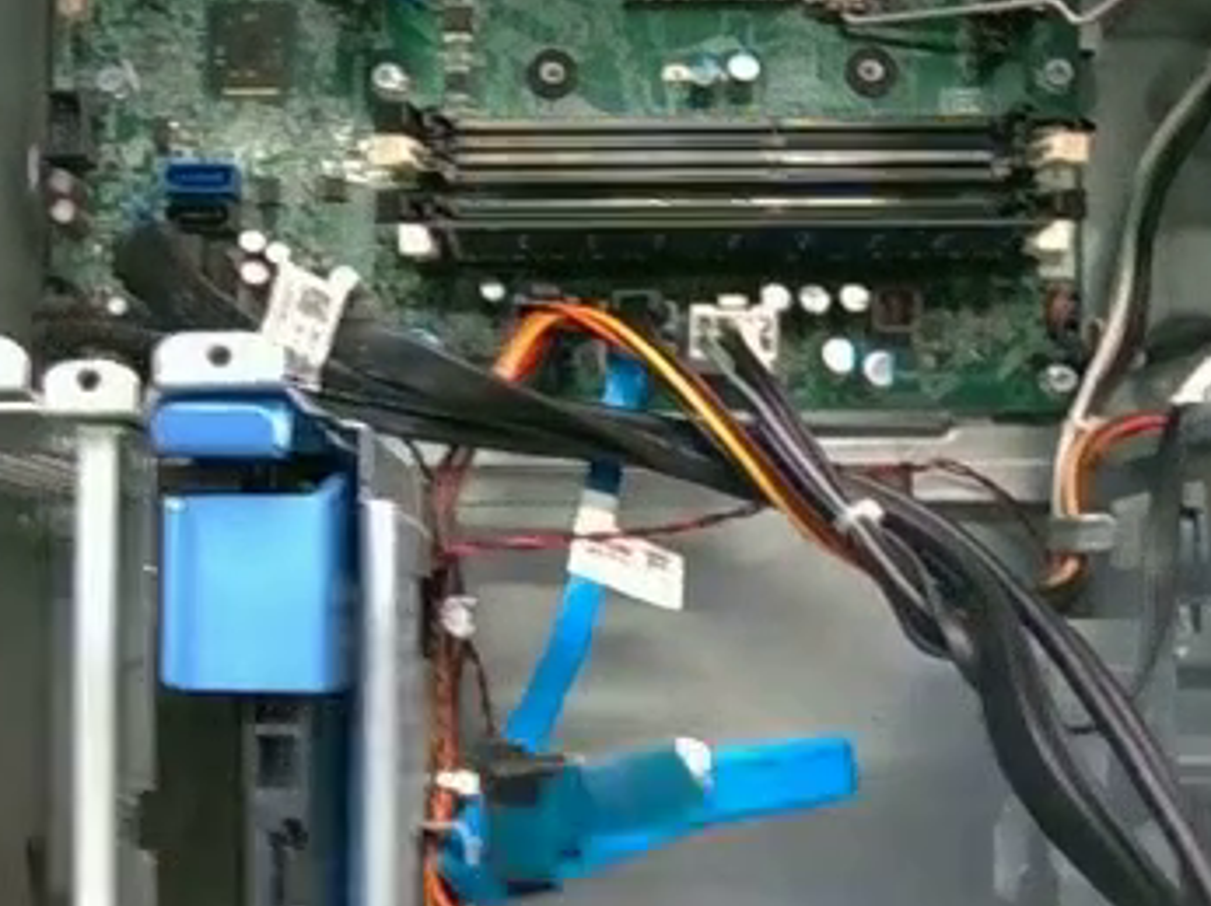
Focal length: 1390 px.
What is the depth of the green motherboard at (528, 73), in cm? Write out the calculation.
True size ≈ 24.1 cm
Edge pixels: (57, 73), (1079, 73)
Apparent size = 1079 − 57 = 1022 px
Depth = focal length × true size ÷ apparent size = 1390 × 24.1 ÷ 1022 = 32.8 cm
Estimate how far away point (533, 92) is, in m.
0.327
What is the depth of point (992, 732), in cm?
23.1
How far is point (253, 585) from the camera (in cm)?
18.6
